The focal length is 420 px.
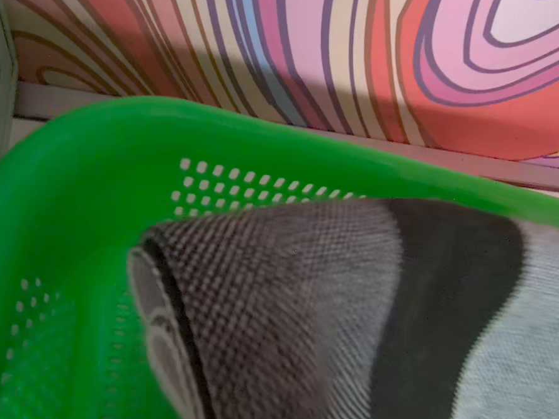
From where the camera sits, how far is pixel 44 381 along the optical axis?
0.165 m

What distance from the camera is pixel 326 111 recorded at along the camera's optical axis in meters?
0.333

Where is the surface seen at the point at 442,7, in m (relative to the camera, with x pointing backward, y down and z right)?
(-0.255, -0.110, 0.095)

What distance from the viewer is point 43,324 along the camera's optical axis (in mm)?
161

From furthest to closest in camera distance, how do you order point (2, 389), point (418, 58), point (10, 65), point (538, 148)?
1. point (538, 148)
2. point (418, 58)
3. point (10, 65)
4. point (2, 389)

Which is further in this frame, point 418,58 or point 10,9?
point 418,58

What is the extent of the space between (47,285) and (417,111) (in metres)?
0.288

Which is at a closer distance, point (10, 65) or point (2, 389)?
point (2, 389)

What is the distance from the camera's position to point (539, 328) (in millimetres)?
154

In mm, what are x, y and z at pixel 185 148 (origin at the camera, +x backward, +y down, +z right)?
(-180, -24, -40)

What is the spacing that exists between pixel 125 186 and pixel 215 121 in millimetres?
48

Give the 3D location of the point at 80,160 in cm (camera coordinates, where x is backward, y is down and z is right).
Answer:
(-15.7, -1.6, -7.4)

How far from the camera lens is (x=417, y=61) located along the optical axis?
293mm

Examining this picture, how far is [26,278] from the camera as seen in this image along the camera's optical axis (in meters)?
0.145

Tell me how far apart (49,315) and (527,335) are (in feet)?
0.603

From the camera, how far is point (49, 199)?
15.0cm

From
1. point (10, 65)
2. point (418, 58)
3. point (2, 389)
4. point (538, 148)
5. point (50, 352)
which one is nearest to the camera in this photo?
point (2, 389)

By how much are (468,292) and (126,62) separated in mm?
233

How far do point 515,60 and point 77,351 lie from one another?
1.061 ft

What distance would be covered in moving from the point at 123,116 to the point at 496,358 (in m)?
0.162

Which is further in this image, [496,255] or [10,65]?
[10,65]

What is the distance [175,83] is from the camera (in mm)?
290

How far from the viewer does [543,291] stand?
0.153 m
